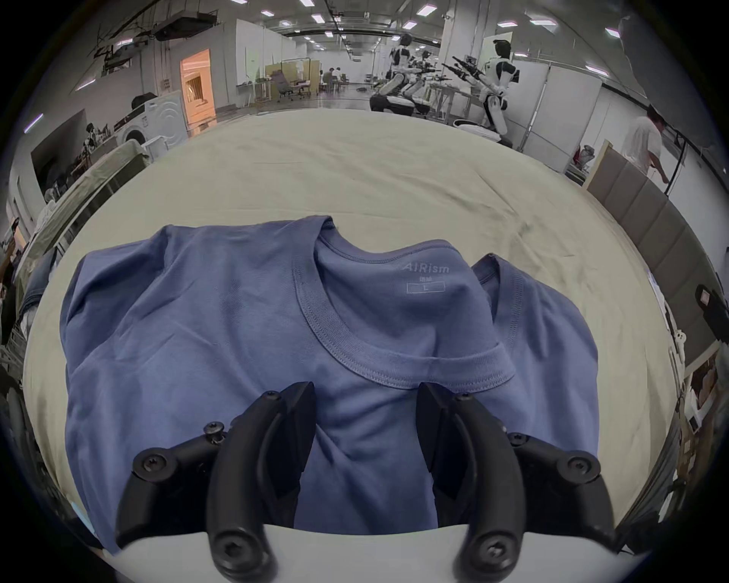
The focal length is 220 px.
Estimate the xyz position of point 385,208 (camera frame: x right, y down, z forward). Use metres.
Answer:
(0.020, -0.081, 0.198)

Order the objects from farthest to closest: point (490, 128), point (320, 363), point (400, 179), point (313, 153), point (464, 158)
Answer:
point (490, 128) → point (464, 158) → point (313, 153) → point (400, 179) → point (320, 363)

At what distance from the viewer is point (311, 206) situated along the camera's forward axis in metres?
0.192

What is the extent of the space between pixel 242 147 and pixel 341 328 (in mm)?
419

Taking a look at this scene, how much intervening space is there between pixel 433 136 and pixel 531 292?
0.505 metres

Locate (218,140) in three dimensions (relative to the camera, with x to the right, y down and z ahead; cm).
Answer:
(-38.0, -39.4, 38.0)

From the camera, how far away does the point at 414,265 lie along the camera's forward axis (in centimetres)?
15.8

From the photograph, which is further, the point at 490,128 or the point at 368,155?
the point at 490,128

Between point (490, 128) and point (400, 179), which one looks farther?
point (490, 128)

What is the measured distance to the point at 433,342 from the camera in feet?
0.446

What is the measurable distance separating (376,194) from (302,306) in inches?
5.54

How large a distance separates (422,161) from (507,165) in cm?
32.7

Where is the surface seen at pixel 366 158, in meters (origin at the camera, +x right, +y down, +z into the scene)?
(0.003, -0.197, 0.278)

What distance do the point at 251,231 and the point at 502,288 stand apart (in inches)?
9.17

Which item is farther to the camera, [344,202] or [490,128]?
[490,128]

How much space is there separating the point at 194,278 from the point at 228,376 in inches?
4.06

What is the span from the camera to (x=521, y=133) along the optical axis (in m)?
2.136

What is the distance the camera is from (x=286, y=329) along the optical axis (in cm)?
14.6

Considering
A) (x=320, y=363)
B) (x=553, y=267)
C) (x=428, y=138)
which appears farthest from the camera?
(x=428, y=138)

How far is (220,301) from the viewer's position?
151mm

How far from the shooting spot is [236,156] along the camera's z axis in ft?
0.932

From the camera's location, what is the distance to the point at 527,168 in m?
0.481

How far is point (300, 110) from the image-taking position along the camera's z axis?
0.605m
